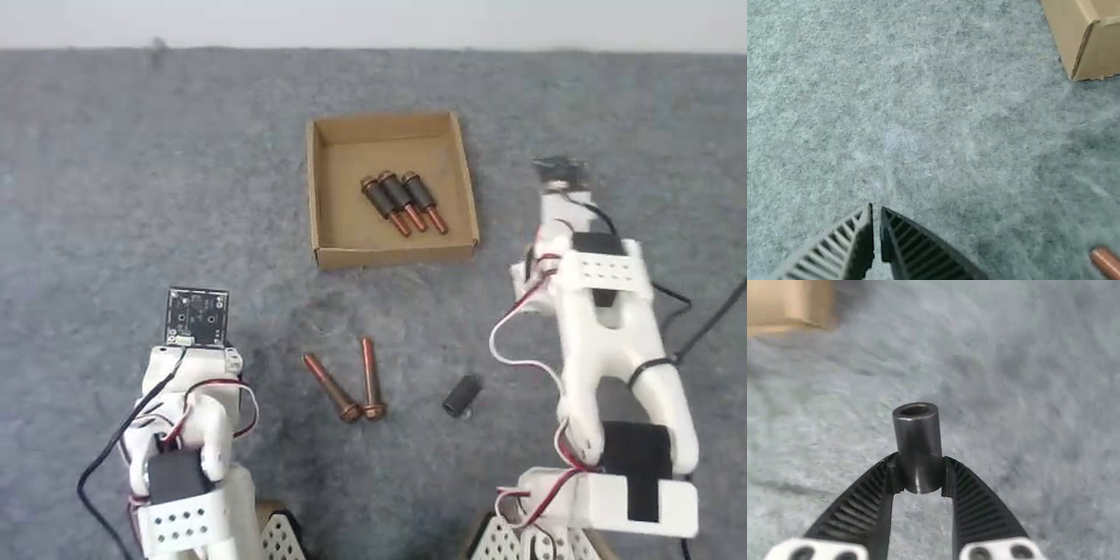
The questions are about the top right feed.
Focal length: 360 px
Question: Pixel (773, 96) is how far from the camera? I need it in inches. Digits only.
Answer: 7.8

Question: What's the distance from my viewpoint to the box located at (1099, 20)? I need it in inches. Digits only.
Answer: 5.9

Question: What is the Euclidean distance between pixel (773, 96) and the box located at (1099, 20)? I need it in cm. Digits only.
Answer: 16.6

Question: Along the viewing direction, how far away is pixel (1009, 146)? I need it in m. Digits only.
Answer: 0.173

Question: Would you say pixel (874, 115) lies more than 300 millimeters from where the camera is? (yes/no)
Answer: no

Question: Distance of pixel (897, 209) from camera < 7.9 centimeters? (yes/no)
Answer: no

